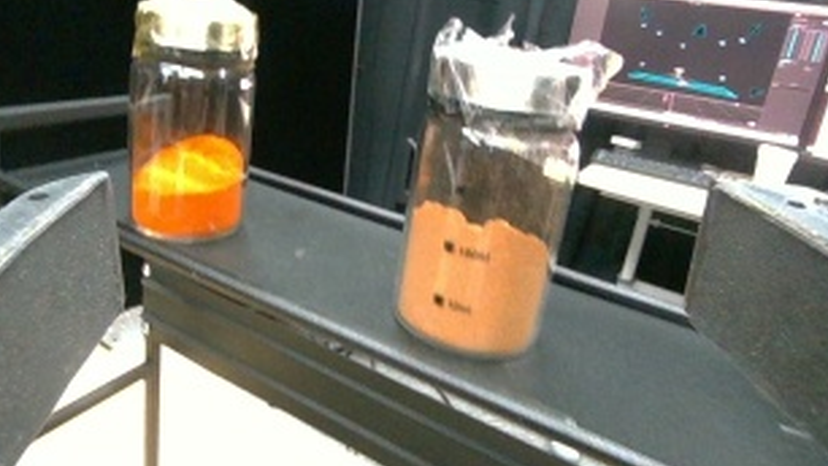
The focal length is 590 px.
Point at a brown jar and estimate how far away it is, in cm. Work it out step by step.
Position in the image: (485, 207)
Endpoints: (436, 345), (529, 48)
Size in pixels = sqrt((529 - 436)**2 + (345 - 48)**2) = 311 px
Physical size ~ 11.2 cm
Depth = focal length * physical size / size in pixels = 590 * 11.2 / 311 = 21.2 cm
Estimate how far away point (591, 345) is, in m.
0.24
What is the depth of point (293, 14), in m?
1.46
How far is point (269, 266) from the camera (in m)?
0.27
